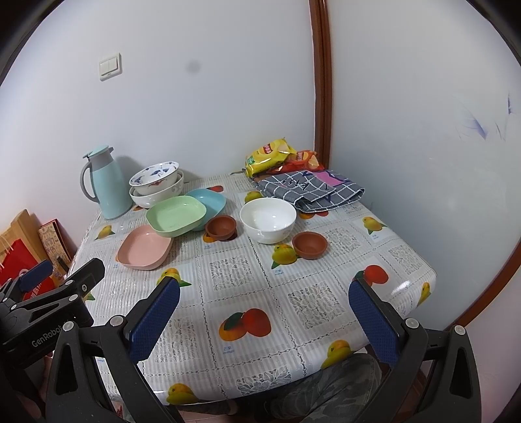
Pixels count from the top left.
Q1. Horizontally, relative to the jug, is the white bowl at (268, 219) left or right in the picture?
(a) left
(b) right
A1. (b) right

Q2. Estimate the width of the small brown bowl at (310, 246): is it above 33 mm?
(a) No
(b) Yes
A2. (b) Yes

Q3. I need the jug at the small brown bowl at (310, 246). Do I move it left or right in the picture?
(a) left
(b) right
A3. (b) right

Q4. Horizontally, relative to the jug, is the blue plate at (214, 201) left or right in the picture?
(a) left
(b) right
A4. (b) right

